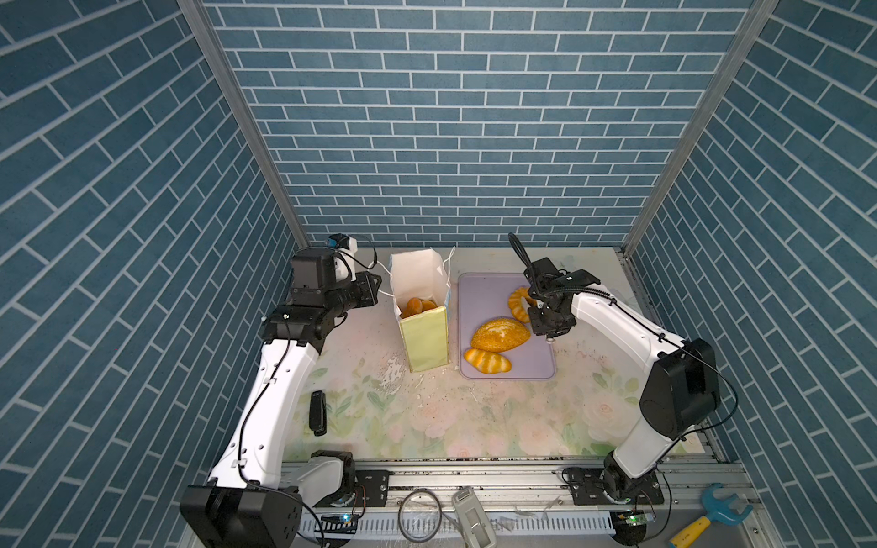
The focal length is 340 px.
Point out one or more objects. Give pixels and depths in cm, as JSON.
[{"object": "small round striped bun", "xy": [418, 305], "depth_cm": 98.1}, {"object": "white paper gift bag", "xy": [423, 273], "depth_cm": 94.0}]
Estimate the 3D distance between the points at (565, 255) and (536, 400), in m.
0.583
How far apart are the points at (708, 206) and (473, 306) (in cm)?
69.6
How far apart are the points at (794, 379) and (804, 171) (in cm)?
40.4
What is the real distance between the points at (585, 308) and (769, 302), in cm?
44.4
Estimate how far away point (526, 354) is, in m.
0.965
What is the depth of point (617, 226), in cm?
121.7
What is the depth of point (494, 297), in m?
1.090
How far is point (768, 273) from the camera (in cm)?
71.5
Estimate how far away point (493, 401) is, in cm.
88.6
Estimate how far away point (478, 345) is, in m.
0.956
